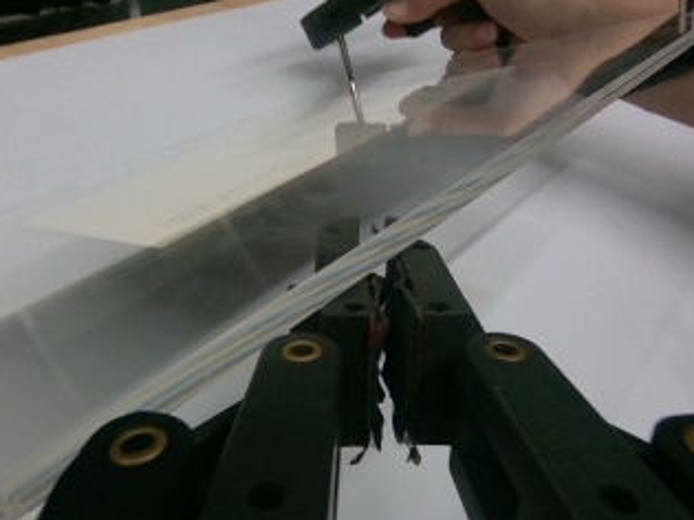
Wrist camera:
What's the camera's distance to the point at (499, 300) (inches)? approx. 9.6 in
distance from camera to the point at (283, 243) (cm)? approx. 25.1 cm
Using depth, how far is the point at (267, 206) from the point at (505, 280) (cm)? approx. 13.6 cm
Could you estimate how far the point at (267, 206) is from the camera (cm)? approx. 27.2 cm
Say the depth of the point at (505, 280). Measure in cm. approx. 25.3 cm
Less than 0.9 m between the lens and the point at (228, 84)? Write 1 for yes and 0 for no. 1
